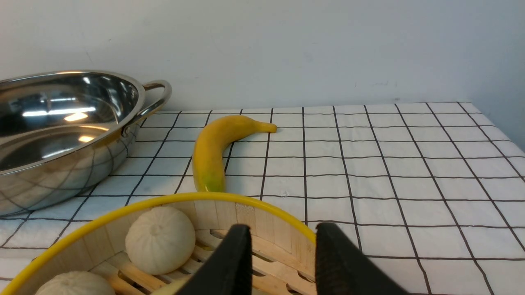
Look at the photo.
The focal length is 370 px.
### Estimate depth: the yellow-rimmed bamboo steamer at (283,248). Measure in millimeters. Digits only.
298

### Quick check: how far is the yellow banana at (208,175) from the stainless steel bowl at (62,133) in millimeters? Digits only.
272

